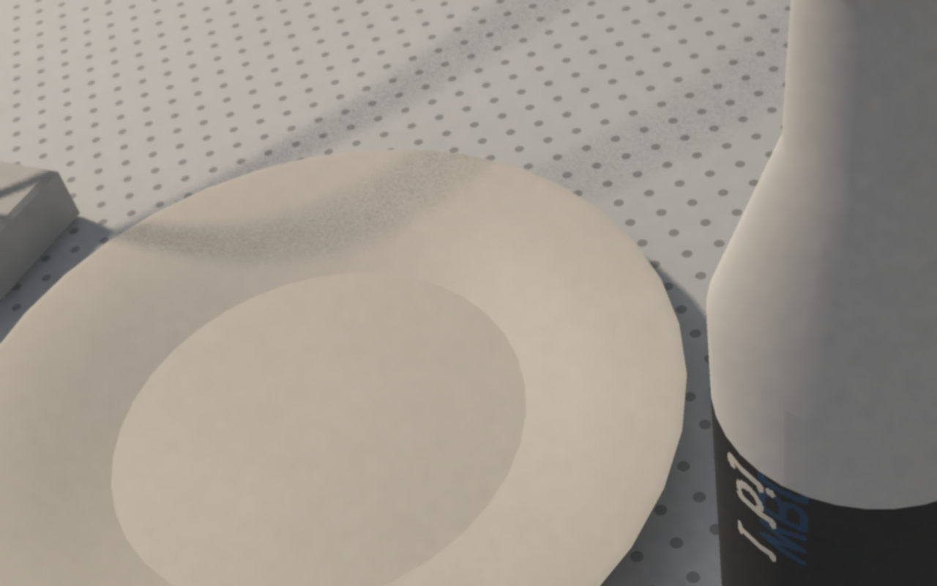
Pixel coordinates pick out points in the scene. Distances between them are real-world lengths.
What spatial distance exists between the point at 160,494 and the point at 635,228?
19.4 cm

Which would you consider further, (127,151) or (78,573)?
(127,151)

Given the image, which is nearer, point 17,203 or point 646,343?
point 646,343

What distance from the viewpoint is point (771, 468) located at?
23.2cm

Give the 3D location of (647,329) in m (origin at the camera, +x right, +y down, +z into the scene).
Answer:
(0.058, 0.012, 0.398)

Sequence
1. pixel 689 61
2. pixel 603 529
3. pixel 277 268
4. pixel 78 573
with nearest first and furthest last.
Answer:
pixel 603 529 < pixel 78 573 < pixel 277 268 < pixel 689 61

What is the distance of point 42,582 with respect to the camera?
0.375 meters

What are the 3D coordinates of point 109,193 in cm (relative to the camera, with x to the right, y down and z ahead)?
(-15.5, -4.3, 53.2)

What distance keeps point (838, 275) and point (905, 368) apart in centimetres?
2.0

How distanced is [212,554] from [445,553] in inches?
2.92

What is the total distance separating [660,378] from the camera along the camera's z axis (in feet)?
1.252

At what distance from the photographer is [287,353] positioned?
43.9 cm

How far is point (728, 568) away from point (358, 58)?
35.5cm

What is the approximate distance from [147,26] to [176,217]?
18.7cm

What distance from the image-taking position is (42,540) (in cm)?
38.9

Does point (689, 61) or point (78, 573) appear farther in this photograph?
point (689, 61)

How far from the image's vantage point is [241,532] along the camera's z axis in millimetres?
387

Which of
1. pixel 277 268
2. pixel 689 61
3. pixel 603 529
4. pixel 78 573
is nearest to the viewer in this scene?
pixel 603 529

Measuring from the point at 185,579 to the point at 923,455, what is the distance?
0.240 m

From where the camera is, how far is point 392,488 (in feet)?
1.274

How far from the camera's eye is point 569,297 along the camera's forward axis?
16.64 inches

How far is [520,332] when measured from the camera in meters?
0.424

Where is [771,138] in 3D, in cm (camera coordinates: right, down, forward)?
(11.8, -6.0, 48.2)
